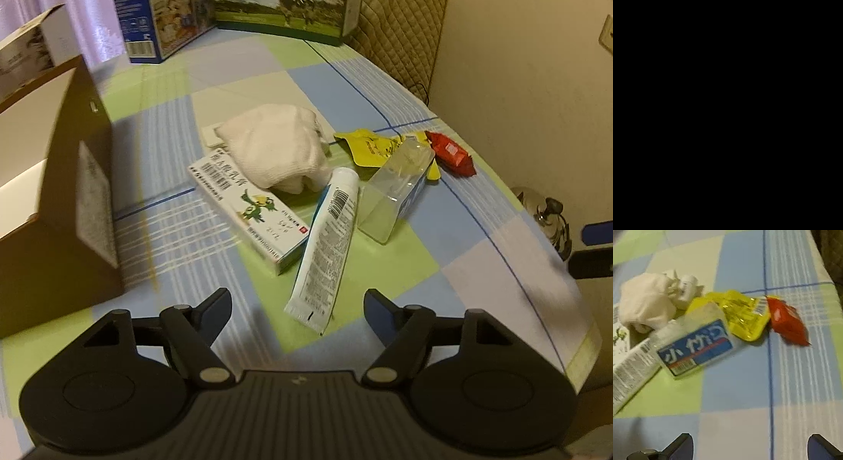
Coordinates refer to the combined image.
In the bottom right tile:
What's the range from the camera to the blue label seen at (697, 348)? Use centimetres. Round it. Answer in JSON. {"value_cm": 29}
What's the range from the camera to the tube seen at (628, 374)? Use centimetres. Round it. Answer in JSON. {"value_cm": 32}
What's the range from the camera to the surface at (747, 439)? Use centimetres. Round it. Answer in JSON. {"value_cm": 25}
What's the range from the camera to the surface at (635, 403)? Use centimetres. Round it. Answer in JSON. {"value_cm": 31}
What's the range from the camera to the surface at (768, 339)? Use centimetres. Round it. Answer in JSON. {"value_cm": 32}
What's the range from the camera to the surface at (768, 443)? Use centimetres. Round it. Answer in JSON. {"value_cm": 24}
